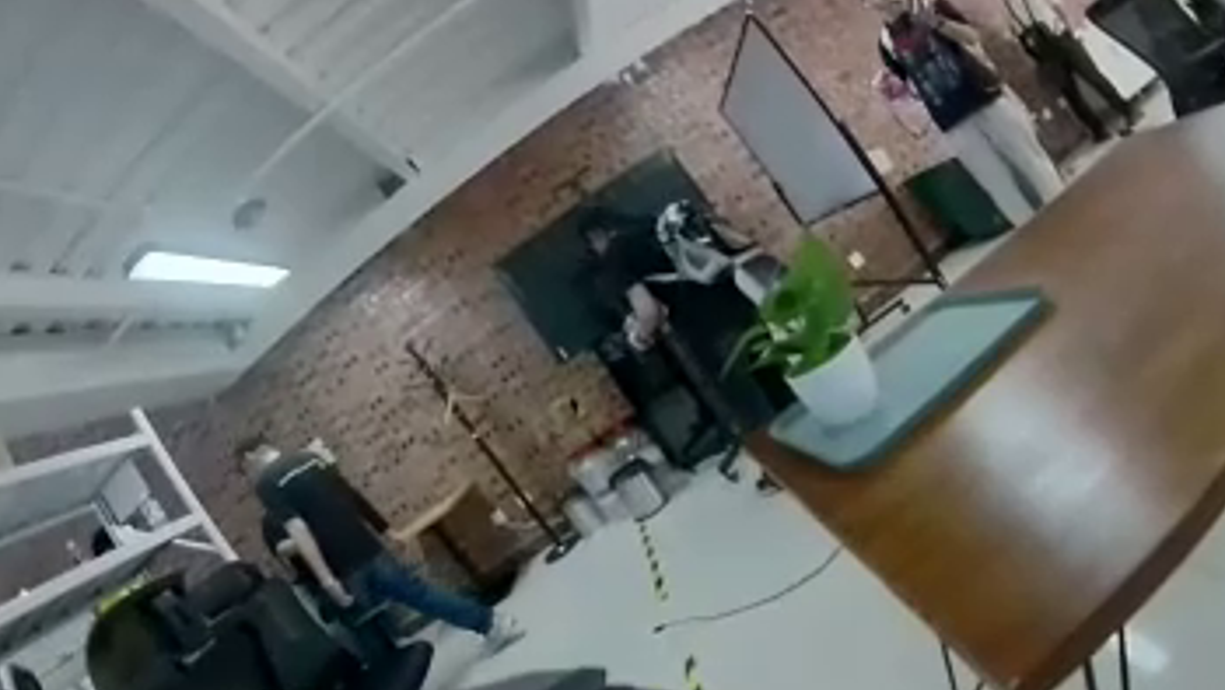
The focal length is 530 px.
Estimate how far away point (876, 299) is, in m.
3.480
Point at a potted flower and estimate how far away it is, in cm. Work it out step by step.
Pixel: (803, 337)
Opposite edges: (766, 294), (871, 364)
Apparent size = √((871 - 766)² + (364 - 294)²) = 126 px
Actual size ≈ 14.5 cm
Depth = focal length × actual size / apparent size = 530 × 14.5 / 126 = 61.0 cm
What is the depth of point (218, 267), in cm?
241.5
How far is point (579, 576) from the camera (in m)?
2.932
